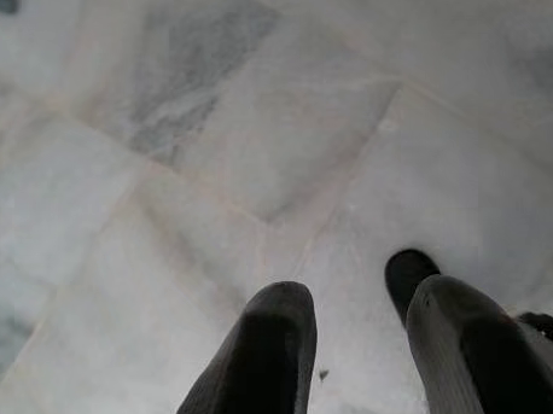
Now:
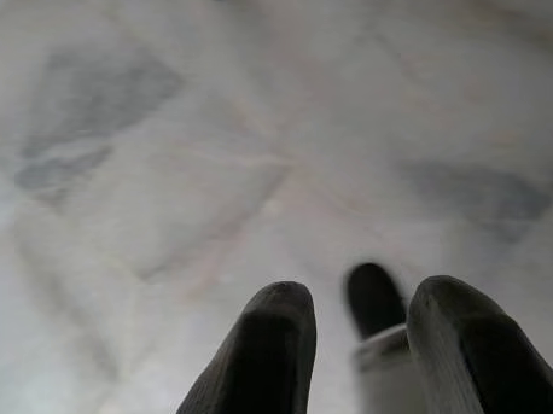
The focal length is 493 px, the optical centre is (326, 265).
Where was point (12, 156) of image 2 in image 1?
[123, 123]
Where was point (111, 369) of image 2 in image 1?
hidden
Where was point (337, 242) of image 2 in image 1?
[460, 150]
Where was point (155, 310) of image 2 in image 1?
[284, 250]
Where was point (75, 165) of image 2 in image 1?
[185, 120]
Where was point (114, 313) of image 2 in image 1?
[244, 259]
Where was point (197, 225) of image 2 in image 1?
[314, 157]
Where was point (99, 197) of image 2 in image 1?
[213, 147]
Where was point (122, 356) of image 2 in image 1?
hidden
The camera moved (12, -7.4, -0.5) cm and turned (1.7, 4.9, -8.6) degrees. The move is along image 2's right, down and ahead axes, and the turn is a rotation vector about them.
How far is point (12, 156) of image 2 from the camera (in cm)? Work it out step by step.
Same point in image 1: (123, 123)
Lens distortion: small
Without the rotation = (123, 123) rotated by (-1.7, -4.9, 8.6) degrees = (98, 101)
Shift in x = 98 - 12 = 86 px
Pixels from centre = 98 - 326 = -228 px
Depth = (focal length * move right - pixels from centre * move ahead) / shift = (493 * 12 - (-228) * (-0.5)) / 86 = (5916 - 114) / 86 = 5802 / 86 = 67.5 cm
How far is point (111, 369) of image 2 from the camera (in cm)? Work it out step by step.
Same point in image 1: hidden, so can't triangulate
Estimated depth ≈ 66.6 cm
